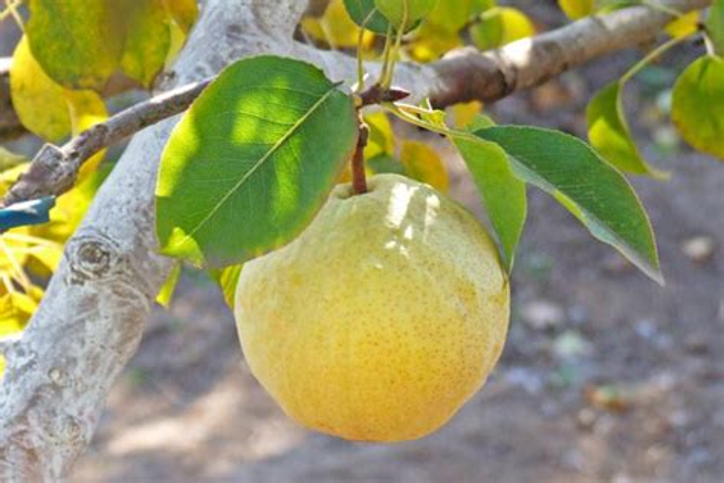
Operator: What's the end-to-end length of the leaf at (252, 161)? Spell it out.
Robot: seven centimetres
Operator: Edge to edge, how wide is the leaf at (252, 161)? Spell it out.
Robot: five centimetres
Operator: Is the breadth of the yellow pear at (376, 312) smaller than 6.3 centimetres?
Robot: no
Operator: What is the distance between the camera and the pear stem? Spell it out.
Robot: sixty-two centimetres
